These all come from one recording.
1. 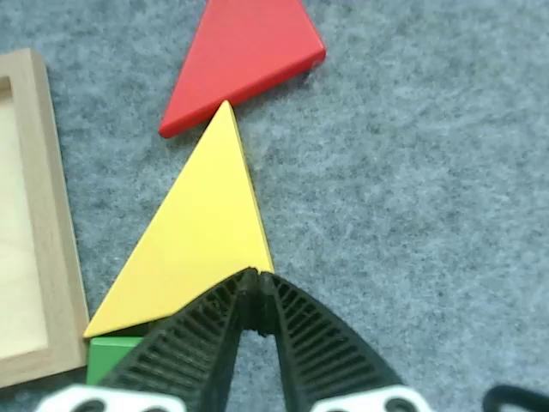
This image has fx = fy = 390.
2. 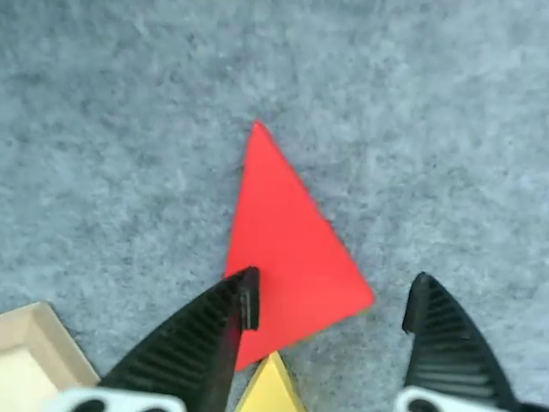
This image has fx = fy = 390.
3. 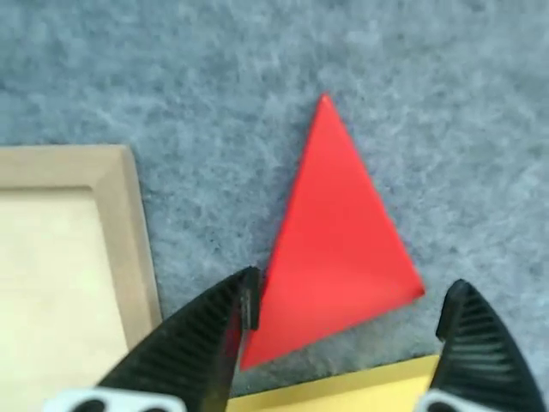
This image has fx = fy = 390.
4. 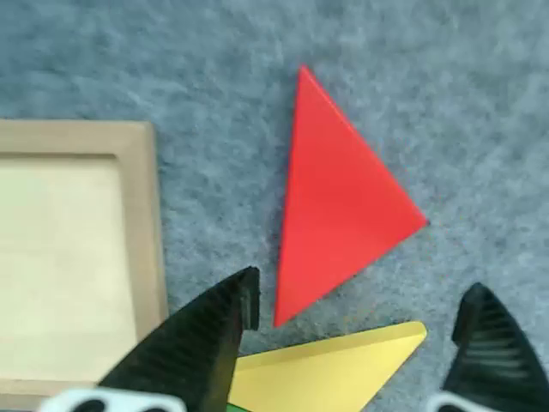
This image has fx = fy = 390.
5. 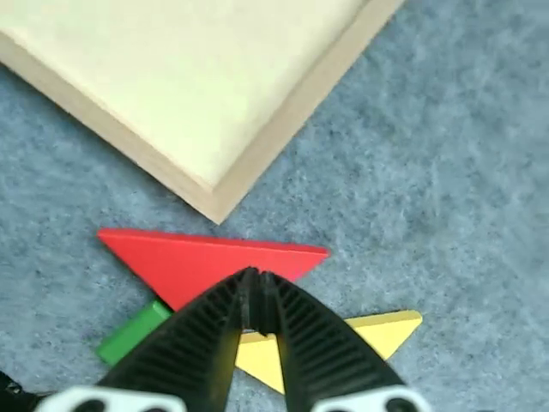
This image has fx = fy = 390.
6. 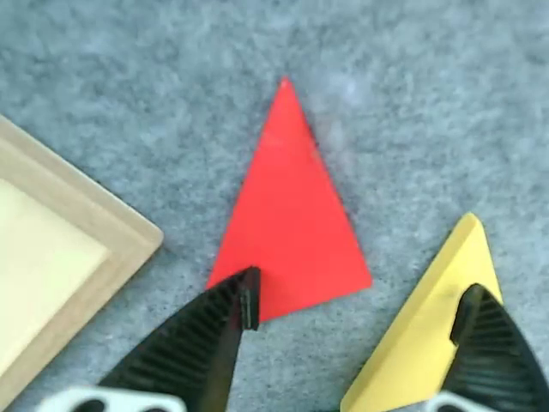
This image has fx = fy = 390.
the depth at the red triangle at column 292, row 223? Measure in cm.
11.7
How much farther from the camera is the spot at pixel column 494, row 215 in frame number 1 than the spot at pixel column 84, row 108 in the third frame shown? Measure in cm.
2.3
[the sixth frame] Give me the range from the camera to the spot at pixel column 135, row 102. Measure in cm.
10.2
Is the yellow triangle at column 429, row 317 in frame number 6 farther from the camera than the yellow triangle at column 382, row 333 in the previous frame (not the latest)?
No
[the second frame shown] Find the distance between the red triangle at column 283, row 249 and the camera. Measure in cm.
12.3
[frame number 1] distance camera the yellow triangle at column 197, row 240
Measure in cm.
13.0
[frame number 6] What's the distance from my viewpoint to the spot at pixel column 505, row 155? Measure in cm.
11.1
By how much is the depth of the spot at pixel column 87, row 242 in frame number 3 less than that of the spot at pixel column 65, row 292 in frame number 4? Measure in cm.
2.8
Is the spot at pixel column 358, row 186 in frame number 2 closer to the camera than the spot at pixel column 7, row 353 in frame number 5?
Yes
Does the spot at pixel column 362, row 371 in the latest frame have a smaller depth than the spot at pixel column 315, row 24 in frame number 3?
No
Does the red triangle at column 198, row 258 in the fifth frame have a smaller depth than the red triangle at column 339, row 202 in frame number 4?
No
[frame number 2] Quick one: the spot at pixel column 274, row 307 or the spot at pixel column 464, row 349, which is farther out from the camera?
spot at pixel column 274, row 307
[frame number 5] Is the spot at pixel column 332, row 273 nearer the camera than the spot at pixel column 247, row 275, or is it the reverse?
spot at pixel column 247, row 275
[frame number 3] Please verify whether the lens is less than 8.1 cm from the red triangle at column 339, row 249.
No
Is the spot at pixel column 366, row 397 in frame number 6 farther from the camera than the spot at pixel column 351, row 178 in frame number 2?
Yes
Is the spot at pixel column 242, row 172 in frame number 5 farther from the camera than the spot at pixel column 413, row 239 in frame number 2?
Yes
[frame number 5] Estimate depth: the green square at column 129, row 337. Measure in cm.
17.0
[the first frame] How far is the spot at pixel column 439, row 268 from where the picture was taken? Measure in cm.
13.2
